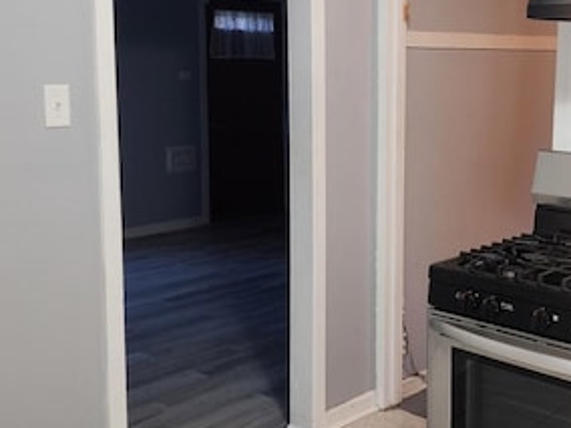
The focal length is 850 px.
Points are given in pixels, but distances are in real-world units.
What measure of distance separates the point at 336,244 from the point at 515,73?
128 centimetres

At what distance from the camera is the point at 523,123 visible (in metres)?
3.89

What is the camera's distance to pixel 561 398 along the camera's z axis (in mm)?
2024

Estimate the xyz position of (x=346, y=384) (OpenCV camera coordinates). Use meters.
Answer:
(0.25, 0.68, 3.39)

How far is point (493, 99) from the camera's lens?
372 cm

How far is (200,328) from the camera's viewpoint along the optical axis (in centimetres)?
461

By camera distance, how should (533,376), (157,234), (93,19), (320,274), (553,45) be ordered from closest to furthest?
(533,376) → (93,19) → (320,274) → (553,45) → (157,234)

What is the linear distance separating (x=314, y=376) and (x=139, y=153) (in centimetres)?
420

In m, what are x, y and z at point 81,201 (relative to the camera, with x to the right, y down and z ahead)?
(-0.57, -0.04, 2.49)

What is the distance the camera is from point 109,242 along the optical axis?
8.39 feet

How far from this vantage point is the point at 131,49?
6.94 meters

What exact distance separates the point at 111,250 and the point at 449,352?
1029 mm

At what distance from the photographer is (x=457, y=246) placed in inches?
145

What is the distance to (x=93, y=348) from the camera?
257 cm

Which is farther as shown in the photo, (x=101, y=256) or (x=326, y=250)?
(x=326, y=250)

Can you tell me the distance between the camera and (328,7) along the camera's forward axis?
3.06 metres

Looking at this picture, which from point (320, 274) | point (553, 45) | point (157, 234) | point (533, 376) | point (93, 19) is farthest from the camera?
point (157, 234)

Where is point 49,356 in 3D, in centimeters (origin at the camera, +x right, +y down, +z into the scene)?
(-65, 40, 248)

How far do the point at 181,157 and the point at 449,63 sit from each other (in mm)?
4200

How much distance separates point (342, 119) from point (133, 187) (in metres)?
4.12

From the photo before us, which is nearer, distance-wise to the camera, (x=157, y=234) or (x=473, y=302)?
(x=473, y=302)

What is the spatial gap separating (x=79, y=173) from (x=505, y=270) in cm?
122

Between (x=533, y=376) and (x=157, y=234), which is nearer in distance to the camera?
(x=533, y=376)
